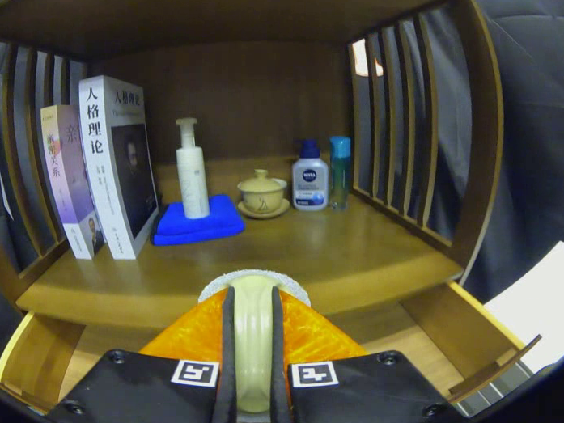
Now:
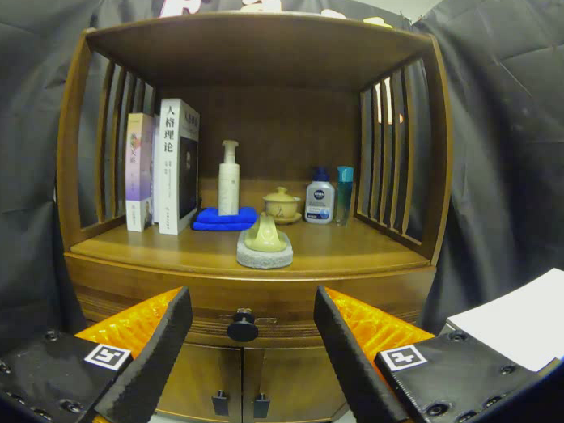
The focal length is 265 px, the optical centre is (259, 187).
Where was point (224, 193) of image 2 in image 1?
[188, 188]
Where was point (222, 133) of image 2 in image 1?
[175, 109]
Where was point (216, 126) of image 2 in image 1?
[167, 99]
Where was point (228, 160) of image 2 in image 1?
[187, 144]
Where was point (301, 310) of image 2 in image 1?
hidden
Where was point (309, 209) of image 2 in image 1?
[298, 194]
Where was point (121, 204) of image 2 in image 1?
[60, 226]
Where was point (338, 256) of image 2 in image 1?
[355, 276]
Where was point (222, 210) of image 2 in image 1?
[188, 210]
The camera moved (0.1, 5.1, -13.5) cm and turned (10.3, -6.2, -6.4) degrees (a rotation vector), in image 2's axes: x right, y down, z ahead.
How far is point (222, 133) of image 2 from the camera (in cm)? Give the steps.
Same point in image 1: (175, 109)
Lens distortion: too large to triangulate
Depth by eye: about 63.3 cm
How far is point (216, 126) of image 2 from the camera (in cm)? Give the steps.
Same point in image 1: (167, 99)
Lens distortion: too large to triangulate
Depth by eye: about 63.1 cm
